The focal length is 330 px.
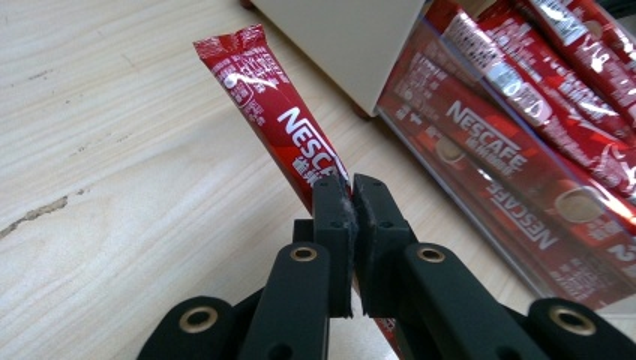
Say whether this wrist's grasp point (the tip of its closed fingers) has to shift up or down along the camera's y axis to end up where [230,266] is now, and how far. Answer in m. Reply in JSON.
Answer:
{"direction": "down", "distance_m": 0.033}

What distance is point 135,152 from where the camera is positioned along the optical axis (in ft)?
0.56

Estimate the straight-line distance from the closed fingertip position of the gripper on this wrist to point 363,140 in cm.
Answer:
9.6

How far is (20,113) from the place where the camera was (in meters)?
0.17

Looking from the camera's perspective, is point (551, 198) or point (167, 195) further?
point (167, 195)

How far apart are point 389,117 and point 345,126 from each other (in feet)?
0.11

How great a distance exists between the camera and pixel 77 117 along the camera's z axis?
0.17 m

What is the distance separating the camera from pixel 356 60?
0.17m

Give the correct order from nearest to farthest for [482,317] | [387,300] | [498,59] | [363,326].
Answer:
[482,317], [387,300], [498,59], [363,326]

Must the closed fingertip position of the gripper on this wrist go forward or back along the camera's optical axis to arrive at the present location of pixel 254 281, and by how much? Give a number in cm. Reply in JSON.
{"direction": "forward", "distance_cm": 3.7}

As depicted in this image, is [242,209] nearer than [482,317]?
No

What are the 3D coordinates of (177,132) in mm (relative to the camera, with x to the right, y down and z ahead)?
(-78, -26, 180)

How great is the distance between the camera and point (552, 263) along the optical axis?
15.0 cm

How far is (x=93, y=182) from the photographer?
0.16 meters

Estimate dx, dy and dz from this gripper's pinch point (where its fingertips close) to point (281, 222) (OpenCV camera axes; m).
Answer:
(-0.028, 0.014, 0.052)

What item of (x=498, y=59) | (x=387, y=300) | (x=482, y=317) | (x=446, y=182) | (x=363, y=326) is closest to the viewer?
(x=482, y=317)

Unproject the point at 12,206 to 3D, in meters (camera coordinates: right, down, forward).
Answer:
(-0.139, 0.012, 0.147)

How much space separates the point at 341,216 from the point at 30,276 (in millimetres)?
140

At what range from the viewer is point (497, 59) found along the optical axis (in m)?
0.13

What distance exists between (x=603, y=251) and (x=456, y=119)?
0.08m

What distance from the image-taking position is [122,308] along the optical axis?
135 mm

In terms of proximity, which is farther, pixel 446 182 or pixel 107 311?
pixel 446 182

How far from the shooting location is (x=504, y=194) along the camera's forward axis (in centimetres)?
15.0

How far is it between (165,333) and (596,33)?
24.1cm

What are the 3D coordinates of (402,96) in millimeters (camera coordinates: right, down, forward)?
(43, -42, 165)

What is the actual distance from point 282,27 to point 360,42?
0.07 m

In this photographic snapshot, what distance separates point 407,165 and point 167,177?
136 mm
